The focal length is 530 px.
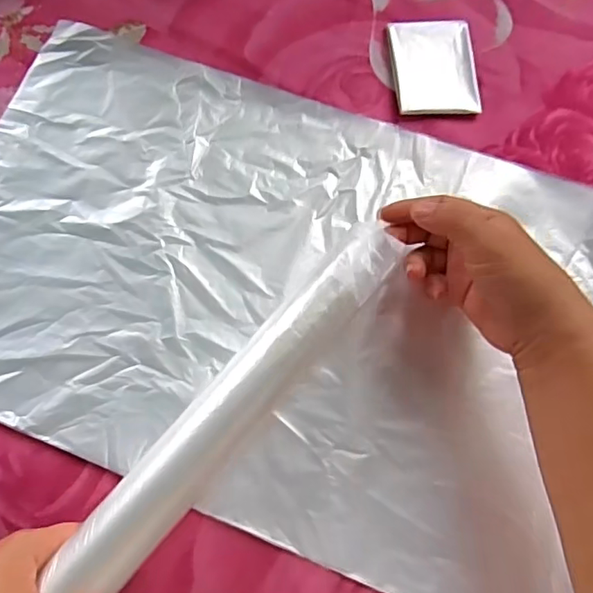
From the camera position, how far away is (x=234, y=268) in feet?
1.25

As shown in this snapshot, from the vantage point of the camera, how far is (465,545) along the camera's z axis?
36.0 centimetres

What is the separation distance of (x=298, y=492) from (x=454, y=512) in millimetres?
100

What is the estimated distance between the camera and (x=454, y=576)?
1.157 feet

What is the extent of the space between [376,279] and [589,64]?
0.28m

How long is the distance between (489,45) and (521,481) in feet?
1.08

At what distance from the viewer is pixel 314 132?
415mm

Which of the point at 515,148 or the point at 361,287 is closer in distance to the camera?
the point at 361,287

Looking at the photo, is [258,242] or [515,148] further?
[515,148]

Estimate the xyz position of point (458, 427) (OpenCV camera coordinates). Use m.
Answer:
(0.102, 0.085, 0.378)

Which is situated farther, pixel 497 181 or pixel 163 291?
pixel 497 181

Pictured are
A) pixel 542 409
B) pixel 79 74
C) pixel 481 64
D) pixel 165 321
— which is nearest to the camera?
pixel 542 409

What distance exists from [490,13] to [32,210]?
0.40 meters

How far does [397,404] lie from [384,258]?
10.1 cm

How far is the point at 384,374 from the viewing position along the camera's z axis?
37.9 cm

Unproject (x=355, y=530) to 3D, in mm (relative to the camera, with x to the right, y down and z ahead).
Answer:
(33, 144, 346)

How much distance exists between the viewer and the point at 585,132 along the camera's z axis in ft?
1.45

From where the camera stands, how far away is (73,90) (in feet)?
1.30

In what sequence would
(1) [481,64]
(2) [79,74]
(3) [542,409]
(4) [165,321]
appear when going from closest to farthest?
1. (3) [542,409]
2. (4) [165,321]
3. (2) [79,74]
4. (1) [481,64]

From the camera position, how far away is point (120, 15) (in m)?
0.42

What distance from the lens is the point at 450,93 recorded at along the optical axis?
435 millimetres

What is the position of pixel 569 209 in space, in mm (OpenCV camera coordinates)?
(190, -64, 421)

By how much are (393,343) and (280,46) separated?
25.4cm
